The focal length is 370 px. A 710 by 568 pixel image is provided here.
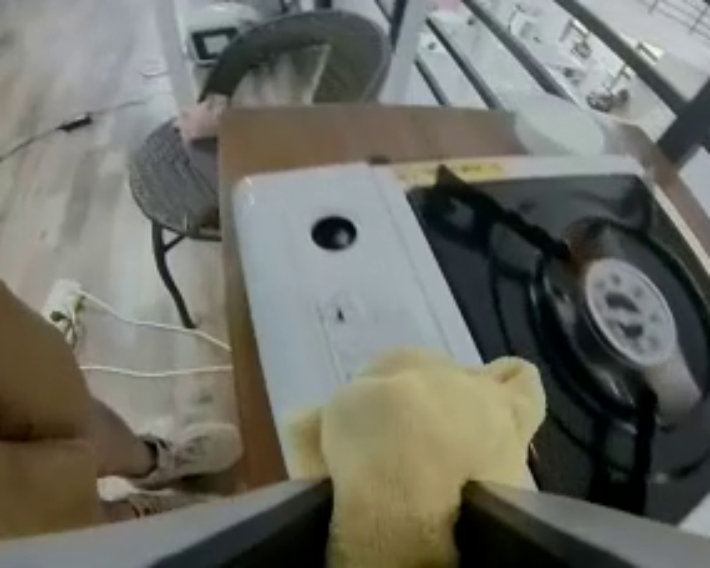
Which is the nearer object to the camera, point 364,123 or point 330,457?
point 330,457

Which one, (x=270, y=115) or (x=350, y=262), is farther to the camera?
(x=270, y=115)

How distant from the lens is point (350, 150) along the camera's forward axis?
1.096ft

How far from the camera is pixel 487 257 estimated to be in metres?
0.188

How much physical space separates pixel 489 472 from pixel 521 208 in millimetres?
165

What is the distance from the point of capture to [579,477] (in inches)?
5.51

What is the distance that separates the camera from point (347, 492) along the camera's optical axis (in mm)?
94

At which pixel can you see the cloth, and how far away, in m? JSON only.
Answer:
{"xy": [407, 429], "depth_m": 0.096}

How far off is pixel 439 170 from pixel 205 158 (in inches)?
26.90

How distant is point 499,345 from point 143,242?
119.8 cm

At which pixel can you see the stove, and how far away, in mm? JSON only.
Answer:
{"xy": [611, 320], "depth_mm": 178}

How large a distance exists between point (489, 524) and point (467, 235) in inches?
5.74

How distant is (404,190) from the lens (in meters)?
0.202

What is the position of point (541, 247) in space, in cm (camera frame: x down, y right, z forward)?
(-2.1, 10.6, 19.7)

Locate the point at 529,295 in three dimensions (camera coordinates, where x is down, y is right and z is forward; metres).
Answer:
(0.006, 0.089, 0.180)

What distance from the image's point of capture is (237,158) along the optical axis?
309 millimetres

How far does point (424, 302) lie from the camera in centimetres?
16.8

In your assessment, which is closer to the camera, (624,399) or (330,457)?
(330,457)

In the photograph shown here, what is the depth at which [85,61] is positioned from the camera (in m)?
1.578
